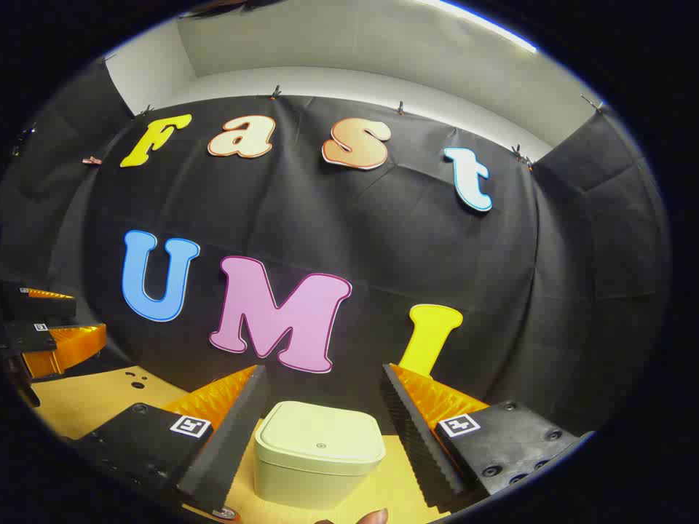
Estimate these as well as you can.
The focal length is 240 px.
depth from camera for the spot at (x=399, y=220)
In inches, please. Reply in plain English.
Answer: Approximately 23.7 inches.
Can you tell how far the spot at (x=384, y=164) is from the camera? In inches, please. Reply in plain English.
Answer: Looks like 24.6 inches.
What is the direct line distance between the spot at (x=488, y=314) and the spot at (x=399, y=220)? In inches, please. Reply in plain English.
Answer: Around 16.4 inches, point to point.
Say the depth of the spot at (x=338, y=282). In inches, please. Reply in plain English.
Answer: The camera is 22.5 inches from the spot at (x=338, y=282).
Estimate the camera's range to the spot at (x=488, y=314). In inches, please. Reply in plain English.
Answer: About 23.4 inches from the camera.
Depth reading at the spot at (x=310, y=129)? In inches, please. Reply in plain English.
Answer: Estimated at 24.7 inches.
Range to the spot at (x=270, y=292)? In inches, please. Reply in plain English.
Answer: It's 21.8 inches away.
